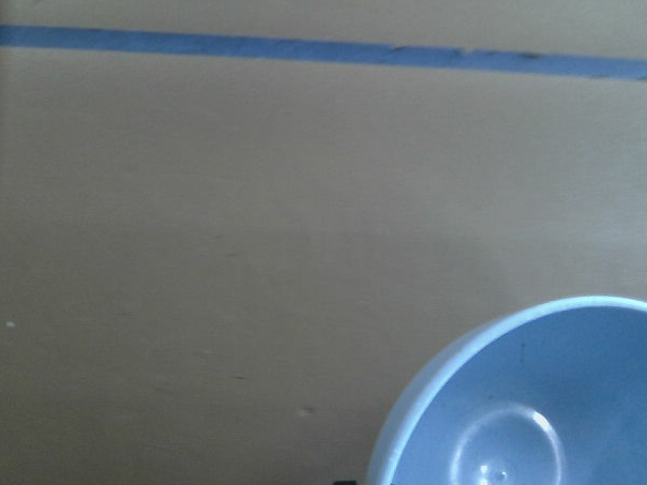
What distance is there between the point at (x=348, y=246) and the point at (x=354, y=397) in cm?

about 6.7 cm

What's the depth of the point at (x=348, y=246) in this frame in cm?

about 22.5 cm

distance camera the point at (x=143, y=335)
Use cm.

about 21.8 cm

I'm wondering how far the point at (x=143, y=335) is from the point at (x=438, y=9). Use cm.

about 20.2 cm

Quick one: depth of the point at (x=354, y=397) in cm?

about 21.9 cm

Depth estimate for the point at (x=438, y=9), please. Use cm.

about 23.5 cm

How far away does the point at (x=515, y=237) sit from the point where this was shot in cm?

about 22.8 cm

